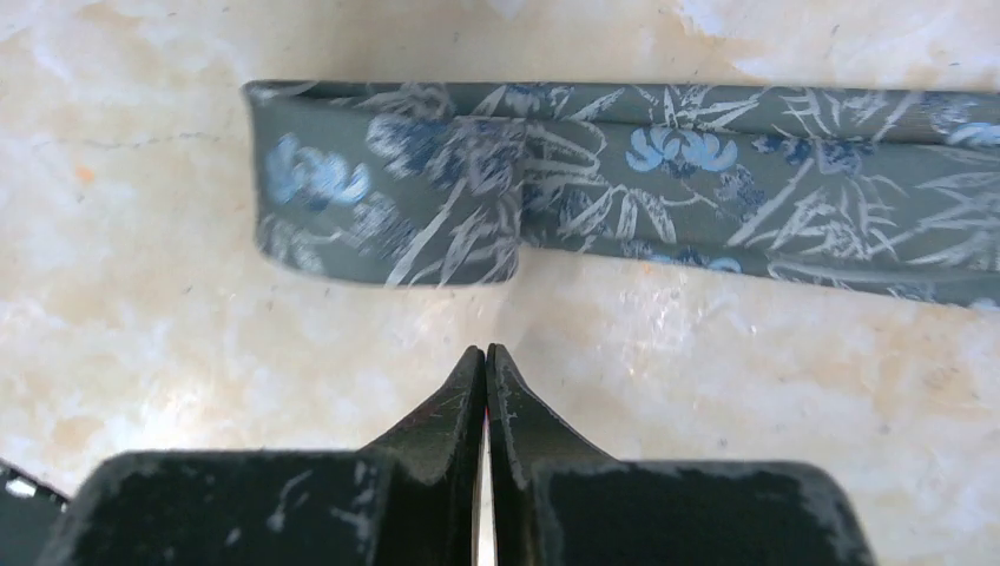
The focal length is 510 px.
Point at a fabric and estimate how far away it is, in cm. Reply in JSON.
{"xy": [810, 185], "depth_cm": 13.8}
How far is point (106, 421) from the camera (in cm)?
19.5
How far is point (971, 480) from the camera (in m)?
0.164
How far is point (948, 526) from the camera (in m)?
0.168
